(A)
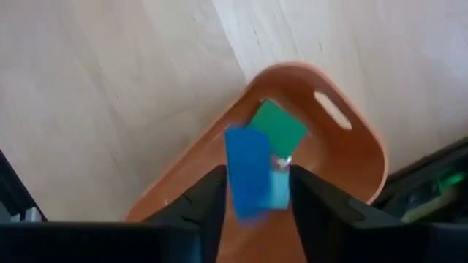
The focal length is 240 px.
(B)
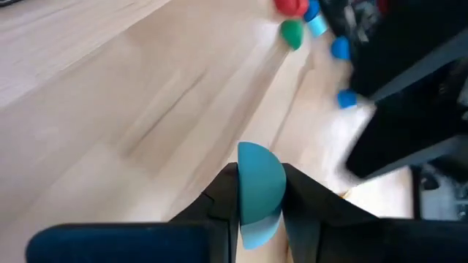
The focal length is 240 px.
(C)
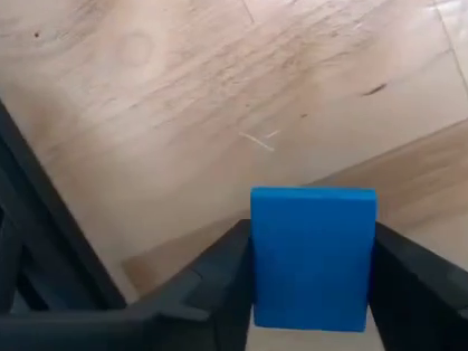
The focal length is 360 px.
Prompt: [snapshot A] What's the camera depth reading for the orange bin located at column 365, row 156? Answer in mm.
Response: 157 mm.

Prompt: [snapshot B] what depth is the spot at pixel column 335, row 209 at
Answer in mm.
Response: 64 mm.

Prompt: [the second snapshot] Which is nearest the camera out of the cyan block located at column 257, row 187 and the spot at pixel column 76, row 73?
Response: The cyan block located at column 257, row 187.

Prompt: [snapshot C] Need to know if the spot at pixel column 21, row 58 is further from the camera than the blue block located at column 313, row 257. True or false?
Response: True.

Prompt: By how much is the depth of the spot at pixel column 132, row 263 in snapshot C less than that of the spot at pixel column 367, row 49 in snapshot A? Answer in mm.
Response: 68 mm.

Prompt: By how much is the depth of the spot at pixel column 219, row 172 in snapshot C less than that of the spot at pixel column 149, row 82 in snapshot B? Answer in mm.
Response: 86 mm.

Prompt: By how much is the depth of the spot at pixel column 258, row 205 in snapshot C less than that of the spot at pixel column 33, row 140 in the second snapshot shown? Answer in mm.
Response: 47 mm.

